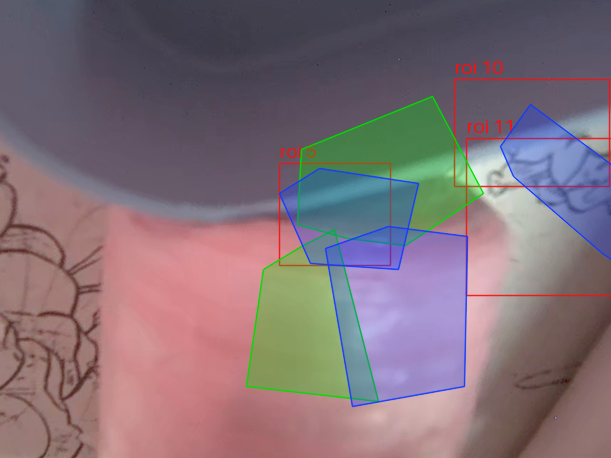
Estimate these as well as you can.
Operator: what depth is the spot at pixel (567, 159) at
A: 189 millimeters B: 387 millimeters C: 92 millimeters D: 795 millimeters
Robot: C: 92 millimeters
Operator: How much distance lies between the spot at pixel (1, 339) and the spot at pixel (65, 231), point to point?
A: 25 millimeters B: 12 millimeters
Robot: A: 25 millimeters
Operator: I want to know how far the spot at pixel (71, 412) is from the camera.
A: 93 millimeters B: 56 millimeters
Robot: A: 93 millimeters
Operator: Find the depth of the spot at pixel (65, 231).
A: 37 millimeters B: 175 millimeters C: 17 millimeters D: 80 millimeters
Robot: D: 80 millimeters
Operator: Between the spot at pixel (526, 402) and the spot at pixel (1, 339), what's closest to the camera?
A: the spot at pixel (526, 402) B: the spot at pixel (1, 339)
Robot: B: the spot at pixel (1, 339)
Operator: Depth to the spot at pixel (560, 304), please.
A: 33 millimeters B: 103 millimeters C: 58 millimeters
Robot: B: 103 millimeters
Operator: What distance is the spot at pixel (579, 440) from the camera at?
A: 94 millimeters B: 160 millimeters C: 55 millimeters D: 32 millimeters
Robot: A: 94 millimeters
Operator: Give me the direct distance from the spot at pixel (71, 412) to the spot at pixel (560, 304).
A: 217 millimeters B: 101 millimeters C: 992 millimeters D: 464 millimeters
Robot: B: 101 millimeters
